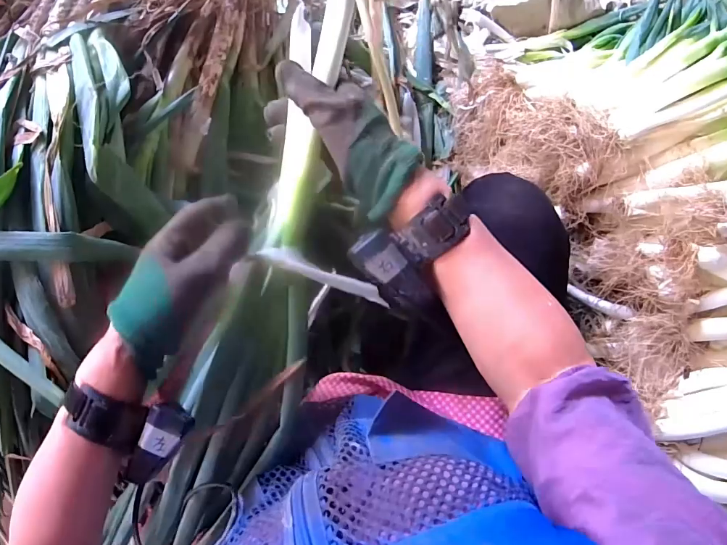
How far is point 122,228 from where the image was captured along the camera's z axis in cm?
41.3

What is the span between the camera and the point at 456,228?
0.33 m

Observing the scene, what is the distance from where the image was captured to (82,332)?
1.203ft

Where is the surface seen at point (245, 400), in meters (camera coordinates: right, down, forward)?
(-0.101, 0.110, 0.364)

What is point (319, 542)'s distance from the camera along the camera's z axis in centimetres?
20.9

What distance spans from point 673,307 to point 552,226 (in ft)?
0.60

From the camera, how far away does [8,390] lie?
34.0 centimetres

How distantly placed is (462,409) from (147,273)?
0.33 meters

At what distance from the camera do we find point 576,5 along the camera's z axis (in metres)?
0.84

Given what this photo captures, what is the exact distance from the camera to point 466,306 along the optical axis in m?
0.35

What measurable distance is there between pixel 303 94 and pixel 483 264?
0.621ft

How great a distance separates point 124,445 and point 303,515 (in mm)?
151

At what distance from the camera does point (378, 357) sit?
33.80 inches

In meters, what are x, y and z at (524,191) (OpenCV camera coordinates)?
(0.166, -0.084, 0.430)

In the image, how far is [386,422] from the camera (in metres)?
0.30

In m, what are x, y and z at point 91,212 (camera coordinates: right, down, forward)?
(-0.270, -0.068, 0.388)

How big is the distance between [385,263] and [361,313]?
45.9 centimetres
